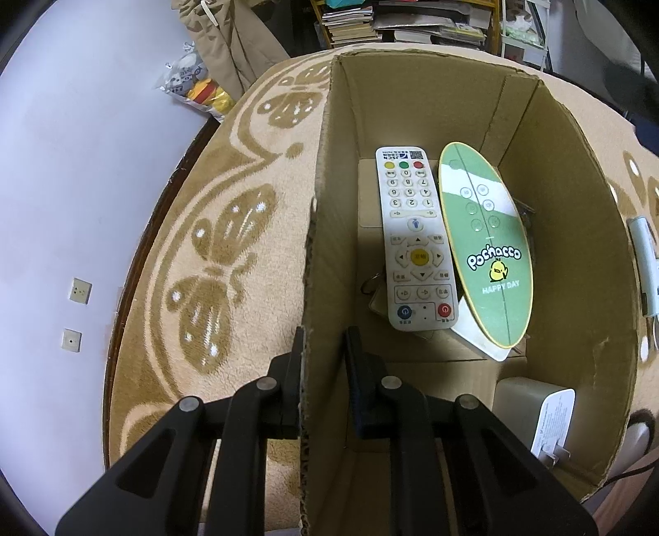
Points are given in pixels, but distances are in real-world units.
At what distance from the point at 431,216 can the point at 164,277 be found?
28.8 cm

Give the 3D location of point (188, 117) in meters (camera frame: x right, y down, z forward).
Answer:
(-0.622, -0.684, 0.874)

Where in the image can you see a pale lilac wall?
[62, 165]

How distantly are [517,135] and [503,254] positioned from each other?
0.103 metres

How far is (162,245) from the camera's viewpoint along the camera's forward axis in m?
0.285

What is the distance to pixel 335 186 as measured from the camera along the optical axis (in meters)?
0.104

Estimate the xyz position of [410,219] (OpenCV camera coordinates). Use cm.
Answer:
(5.5, -3.2, 15.7)

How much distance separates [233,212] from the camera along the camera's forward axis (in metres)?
0.256

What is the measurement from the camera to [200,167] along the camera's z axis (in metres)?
0.318

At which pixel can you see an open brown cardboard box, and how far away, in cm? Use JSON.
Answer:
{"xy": [412, 103], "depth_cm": 14.4}

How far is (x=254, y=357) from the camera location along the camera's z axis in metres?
0.195

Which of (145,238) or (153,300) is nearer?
(153,300)

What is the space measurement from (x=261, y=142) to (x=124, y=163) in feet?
2.778

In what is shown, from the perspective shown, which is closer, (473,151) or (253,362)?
(473,151)

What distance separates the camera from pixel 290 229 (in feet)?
0.735

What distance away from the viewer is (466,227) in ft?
0.465

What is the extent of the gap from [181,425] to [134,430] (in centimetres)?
30.4

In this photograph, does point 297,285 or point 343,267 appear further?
point 297,285

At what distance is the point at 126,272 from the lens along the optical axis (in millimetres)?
829

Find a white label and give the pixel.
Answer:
(555, 418)
